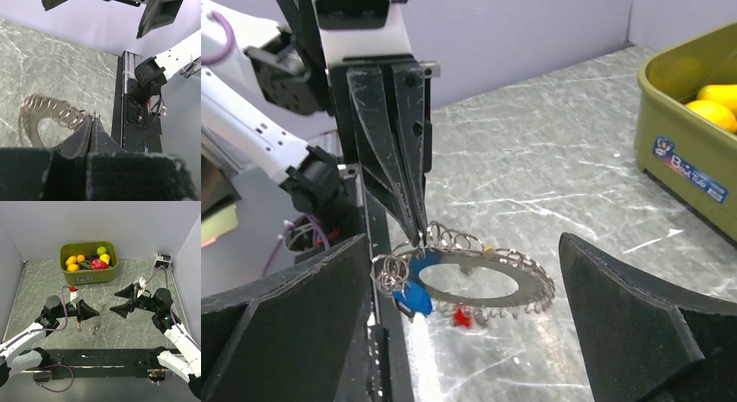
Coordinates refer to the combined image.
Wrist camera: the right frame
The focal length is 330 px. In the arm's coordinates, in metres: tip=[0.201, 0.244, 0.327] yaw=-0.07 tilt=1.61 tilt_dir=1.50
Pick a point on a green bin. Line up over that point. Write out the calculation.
Green bin: at (669, 135)
Spot straight below the gripper: (516, 395)
Gap right in the image ≈ 0.241 m
Gap up in the image ≈ 0.283 m
Image right, in the arm's axes = (cos(yaw), sin(yaw)) = (cos(-0.07), sin(-0.07)) = (0.998, -0.070)
Image up, in the arm's axes = (-sin(yaw), cos(yaw)) = (0.070, 0.998)
Move = gap right × image right + gap up × image up = 0.241 × (0.998, -0.070) + 0.283 × (0.070, 0.998) = (0.260, 0.266) m
Target = tip + move = (0.201, 0.244) + (0.260, 0.266) = (0.461, 0.510) m
Length of the move = √(0.260² + 0.266²) = 0.372 m
Already lined up (within 0.02 m)? 0.372 ≥ 0.02, so no
